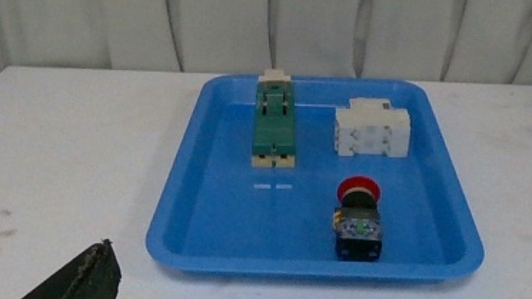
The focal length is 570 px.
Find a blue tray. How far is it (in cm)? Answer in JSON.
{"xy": [229, 216], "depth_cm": 51.2}
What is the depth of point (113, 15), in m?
0.70
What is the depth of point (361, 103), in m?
0.62
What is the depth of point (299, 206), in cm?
52.5
